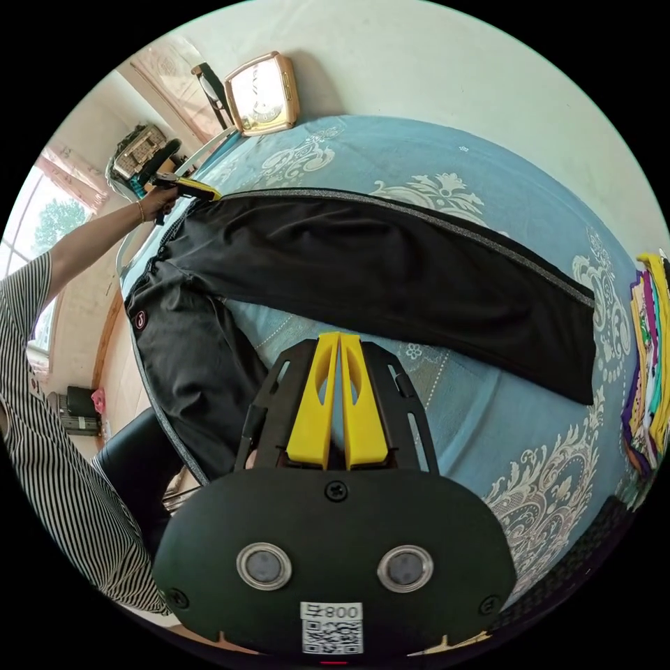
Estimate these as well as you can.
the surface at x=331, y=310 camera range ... 0.27 metres.
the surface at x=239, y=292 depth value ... 0.32 metres.
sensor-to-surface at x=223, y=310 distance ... 0.32 metres.
